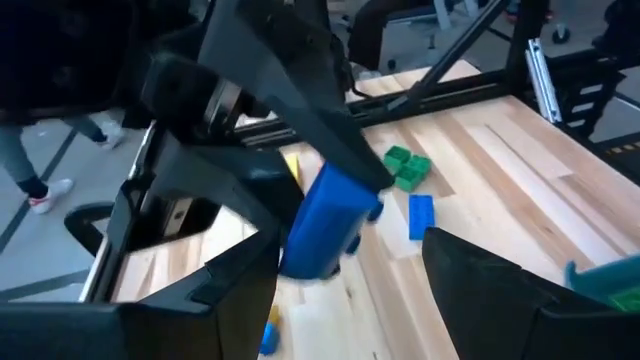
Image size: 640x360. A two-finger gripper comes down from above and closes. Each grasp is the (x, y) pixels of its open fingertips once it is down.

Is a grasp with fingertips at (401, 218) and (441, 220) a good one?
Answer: Yes

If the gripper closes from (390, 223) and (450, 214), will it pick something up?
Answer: Yes

